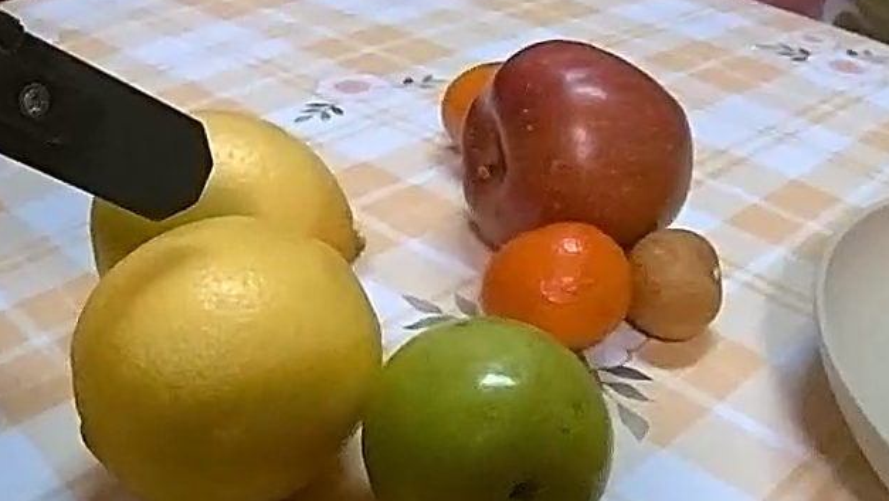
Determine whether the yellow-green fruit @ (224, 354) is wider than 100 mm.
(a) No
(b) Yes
a
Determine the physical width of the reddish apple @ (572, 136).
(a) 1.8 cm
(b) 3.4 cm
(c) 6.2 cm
c
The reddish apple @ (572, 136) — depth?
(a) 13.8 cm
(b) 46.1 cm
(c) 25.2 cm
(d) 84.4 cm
c
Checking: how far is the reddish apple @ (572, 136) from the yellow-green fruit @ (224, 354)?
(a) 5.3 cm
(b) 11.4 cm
b
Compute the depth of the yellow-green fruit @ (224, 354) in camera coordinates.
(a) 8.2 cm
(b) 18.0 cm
b
